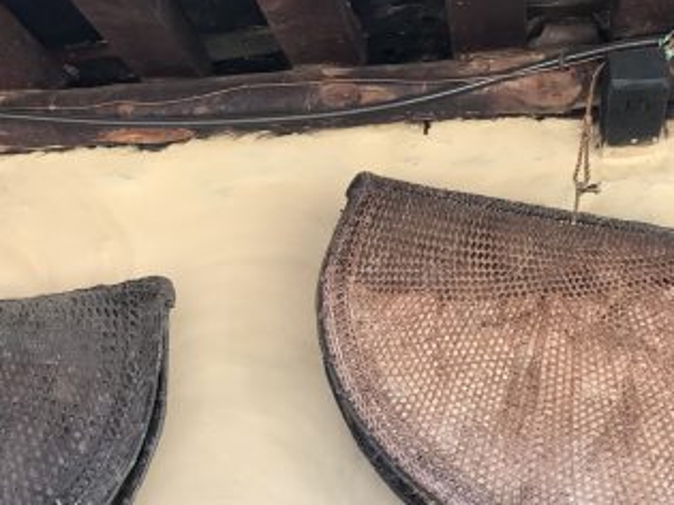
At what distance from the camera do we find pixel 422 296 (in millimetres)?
1600

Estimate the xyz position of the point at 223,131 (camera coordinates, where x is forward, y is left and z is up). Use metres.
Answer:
(1.89, 0.17, 0.18)

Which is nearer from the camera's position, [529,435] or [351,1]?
[529,435]

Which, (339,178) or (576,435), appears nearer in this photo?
(576,435)

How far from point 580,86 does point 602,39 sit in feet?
0.25

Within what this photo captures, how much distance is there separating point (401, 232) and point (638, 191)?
0.37 metres

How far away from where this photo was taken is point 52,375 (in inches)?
63.1

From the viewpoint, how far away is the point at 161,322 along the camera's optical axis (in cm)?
164

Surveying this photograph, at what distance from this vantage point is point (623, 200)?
5.81ft

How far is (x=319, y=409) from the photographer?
168 cm

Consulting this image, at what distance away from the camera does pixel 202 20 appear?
1859 mm

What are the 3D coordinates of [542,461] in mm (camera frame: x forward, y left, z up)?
(1499, -244, -249)

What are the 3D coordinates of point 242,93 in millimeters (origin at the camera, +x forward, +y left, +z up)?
(1841, 139, 233)

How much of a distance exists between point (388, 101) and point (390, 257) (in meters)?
0.28

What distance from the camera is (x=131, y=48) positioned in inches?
70.0

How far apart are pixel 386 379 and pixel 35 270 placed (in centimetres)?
61

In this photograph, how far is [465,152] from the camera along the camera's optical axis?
6.01ft

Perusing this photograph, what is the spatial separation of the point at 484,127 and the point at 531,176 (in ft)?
0.34

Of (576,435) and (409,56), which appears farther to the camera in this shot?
(409,56)

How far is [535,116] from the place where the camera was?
184 centimetres

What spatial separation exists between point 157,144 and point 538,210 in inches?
23.8
